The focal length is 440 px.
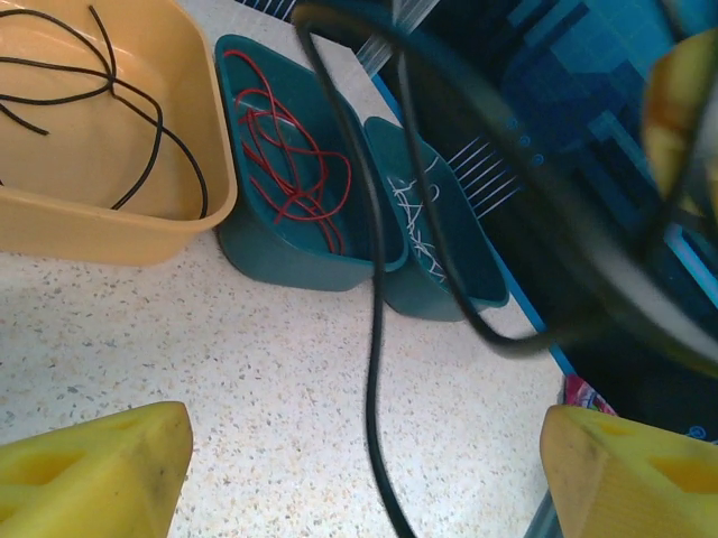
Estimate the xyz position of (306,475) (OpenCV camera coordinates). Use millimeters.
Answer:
(-34, 134, 281)

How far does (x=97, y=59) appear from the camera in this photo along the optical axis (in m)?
0.349

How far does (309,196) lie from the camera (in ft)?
1.419

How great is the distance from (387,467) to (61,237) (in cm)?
26.3

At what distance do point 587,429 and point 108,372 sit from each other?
24.0 cm

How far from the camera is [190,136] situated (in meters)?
0.339

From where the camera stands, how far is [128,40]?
14.37 inches

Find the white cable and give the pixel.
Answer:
(414, 214)

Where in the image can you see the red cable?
(294, 168)

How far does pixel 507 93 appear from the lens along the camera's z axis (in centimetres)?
69.3

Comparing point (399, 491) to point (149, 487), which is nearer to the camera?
point (149, 487)

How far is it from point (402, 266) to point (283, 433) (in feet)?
0.596

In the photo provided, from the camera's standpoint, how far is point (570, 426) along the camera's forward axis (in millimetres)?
81

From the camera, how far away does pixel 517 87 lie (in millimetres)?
682

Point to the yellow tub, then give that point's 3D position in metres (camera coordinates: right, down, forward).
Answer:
(113,230), at (-0.128, -0.020, 0.226)

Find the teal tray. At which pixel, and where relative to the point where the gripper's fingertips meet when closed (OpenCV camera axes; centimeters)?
[282,258], offset (-5.5, -4.1, 21.4)

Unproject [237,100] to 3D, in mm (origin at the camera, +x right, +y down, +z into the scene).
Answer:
(-120, -166, 430)

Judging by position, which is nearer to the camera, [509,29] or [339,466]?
[339,466]

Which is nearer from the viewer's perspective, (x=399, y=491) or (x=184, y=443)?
(x=184, y=443)

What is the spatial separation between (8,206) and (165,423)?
173mm

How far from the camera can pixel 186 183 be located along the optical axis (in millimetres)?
329
